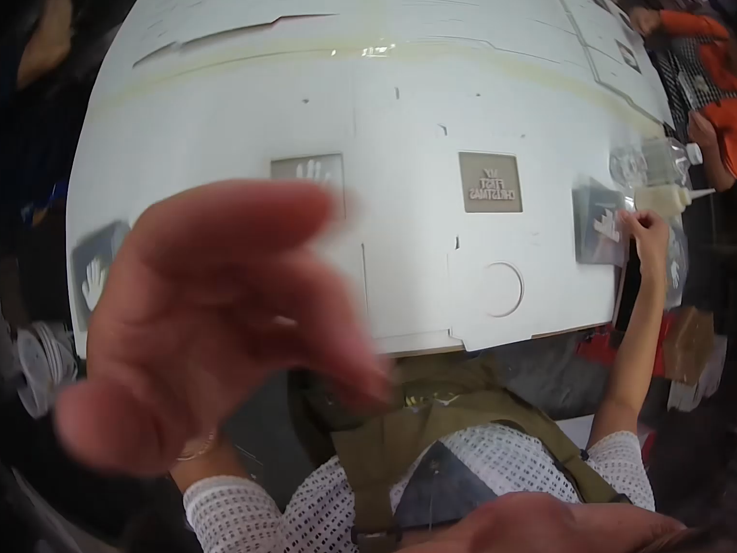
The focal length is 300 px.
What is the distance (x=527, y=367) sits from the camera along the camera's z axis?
1.174m

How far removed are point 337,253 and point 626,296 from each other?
45.5cm

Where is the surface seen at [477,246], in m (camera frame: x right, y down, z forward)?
(0.131, -0.037, 0.342)

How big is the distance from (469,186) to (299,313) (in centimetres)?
31.3

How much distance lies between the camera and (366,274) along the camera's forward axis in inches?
12.94

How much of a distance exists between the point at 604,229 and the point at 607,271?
82mm

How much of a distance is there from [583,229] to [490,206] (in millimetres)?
159

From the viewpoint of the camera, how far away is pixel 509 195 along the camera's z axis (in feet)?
1.121

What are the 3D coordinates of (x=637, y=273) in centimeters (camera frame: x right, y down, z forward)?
(42.2, -1.0, 32.6)

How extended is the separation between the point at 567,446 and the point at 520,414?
0.084 meters

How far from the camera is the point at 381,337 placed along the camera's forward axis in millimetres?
336

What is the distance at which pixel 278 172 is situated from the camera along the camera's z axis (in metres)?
0.311

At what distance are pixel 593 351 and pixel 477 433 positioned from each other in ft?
4.311

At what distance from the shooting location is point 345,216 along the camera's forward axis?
324 millimetres

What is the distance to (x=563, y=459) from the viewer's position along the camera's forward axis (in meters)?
0.203

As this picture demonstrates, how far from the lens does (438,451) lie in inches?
10.08

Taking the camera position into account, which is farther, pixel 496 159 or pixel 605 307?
pixel 605 307

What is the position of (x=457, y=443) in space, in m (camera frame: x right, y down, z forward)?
(0.090, 0.172, 0.261)

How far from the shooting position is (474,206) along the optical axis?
1.103ft
